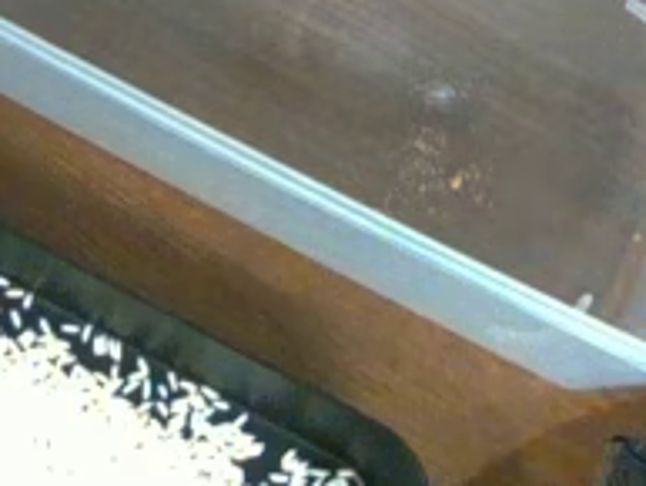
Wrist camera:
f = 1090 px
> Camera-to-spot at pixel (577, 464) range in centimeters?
Roughly 40.6cm
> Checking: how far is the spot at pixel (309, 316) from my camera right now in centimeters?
Roughly 40.0cm
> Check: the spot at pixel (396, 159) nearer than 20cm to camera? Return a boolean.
False
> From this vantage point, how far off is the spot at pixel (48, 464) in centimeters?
Roughly 36.7cm
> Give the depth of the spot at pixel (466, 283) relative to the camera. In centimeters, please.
Roughly 31.9cm
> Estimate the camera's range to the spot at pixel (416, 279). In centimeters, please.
Roughly 35.3cm
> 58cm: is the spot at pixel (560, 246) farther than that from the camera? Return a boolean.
False
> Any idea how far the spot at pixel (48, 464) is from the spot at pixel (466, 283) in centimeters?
Roughly 15.3cm
